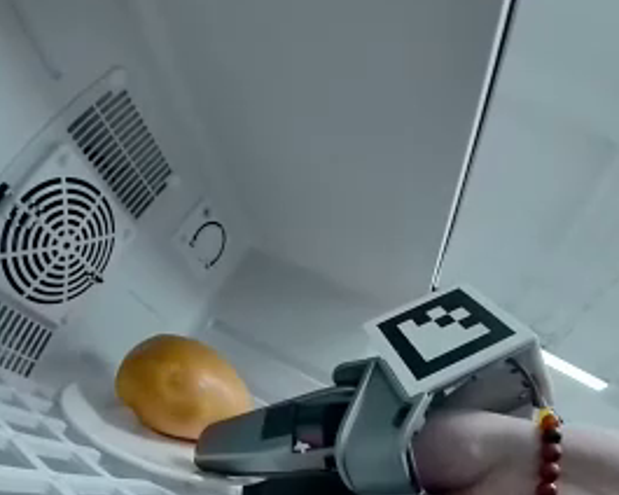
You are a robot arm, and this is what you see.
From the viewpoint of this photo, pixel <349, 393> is 15.7 centimetres away.
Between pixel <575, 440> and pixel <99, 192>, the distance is 31.0 centimetres.
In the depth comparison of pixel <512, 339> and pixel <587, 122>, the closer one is pixel <512, 339>.
